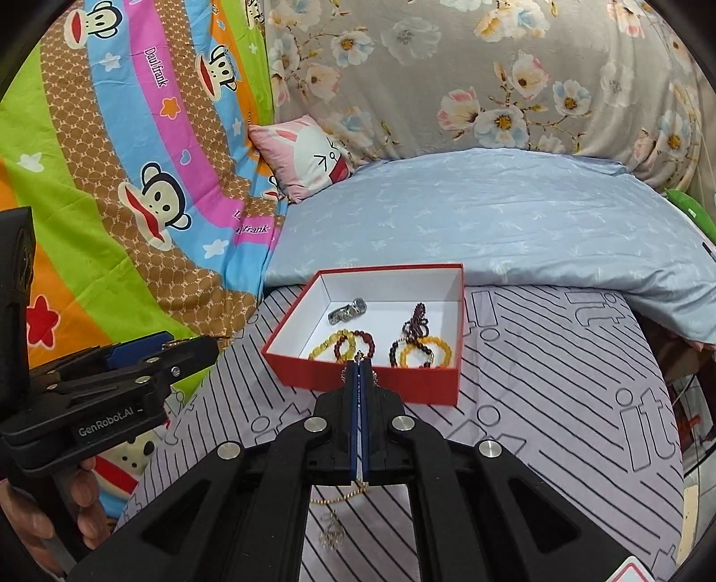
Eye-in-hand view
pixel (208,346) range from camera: 14.5 centimeters
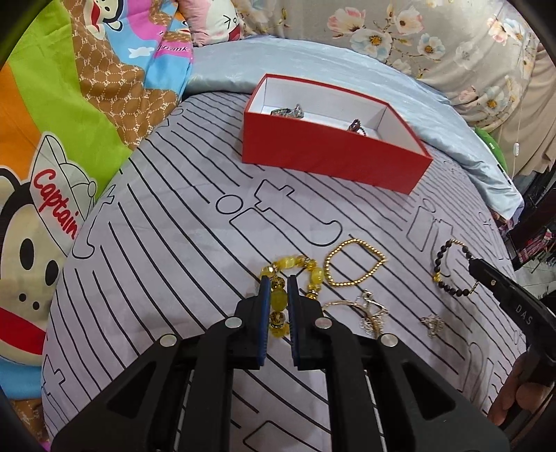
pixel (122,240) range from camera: 15.7 centimeters
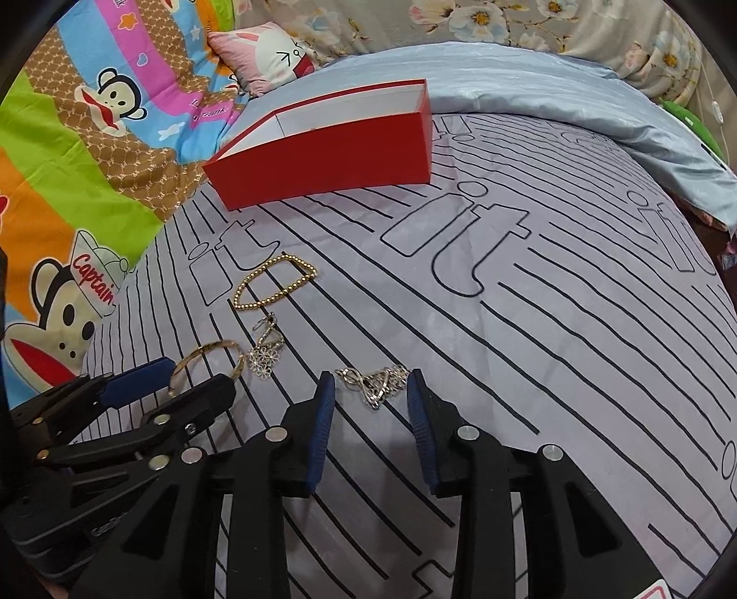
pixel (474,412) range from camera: 11.8 centimeters
